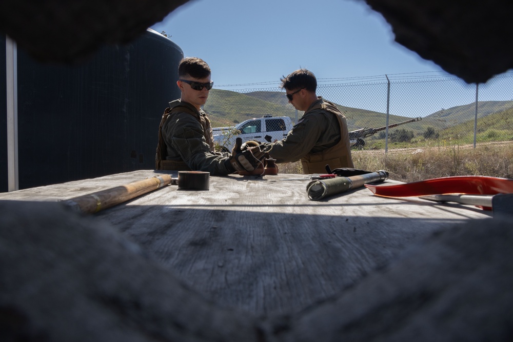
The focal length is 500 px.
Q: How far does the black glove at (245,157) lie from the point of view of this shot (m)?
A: 2.09 m.
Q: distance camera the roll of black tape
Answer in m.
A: 1.68 m.
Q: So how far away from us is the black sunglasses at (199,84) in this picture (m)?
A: 2.48 m.
